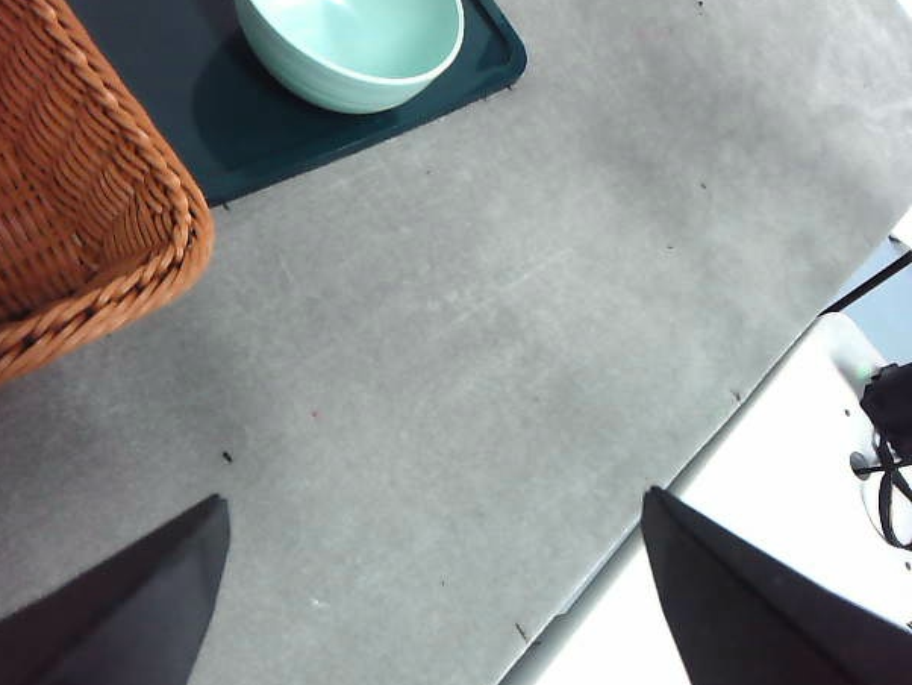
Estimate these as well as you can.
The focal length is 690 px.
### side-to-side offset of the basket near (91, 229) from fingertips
Left by 5.7 inches.

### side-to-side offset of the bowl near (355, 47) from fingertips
Left by 2.0 inches.

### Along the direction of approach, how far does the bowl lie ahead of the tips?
Roughly 13.1 inches.

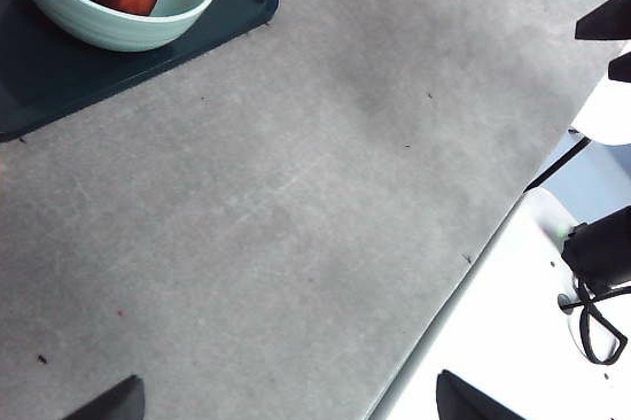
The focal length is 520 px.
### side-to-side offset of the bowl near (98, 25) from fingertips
Left by 4.3 inches.

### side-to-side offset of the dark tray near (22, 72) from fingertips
Left by 6.1 inches.

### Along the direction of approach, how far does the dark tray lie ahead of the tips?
Roughly 8.4 inches.

